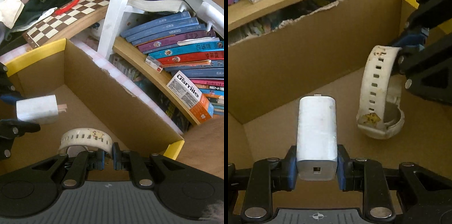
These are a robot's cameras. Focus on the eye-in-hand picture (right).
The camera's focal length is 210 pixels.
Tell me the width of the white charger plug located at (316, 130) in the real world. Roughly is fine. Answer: Approximately 1 in.
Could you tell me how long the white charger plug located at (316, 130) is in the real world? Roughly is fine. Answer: Approximately 2 in.
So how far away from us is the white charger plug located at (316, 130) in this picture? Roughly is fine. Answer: Approximately 5 in.
